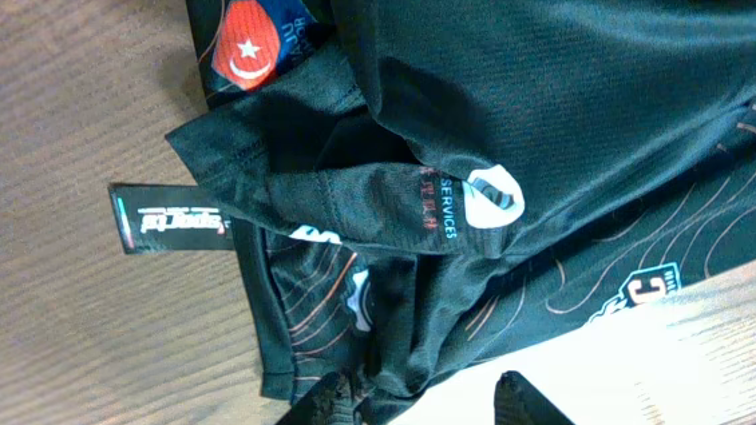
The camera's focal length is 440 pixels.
If you stood behind the camera looking the way it points, which hand would be on the side of the small dark tag seen at [171, 219]: right or left? -> left
Which way should the gripper drift, right or left, to bump into the small dark tag seen at [171, 219]? -> left
